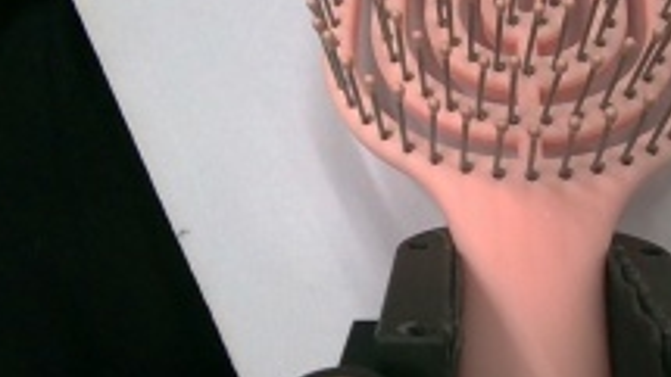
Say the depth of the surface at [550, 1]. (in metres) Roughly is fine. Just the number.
0.09

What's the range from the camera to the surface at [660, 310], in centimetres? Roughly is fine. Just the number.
7

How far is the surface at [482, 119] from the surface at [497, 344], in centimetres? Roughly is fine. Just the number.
3

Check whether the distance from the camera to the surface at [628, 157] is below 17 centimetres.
yep

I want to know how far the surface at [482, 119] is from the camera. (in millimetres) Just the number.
91

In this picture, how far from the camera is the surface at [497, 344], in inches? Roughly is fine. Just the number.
3

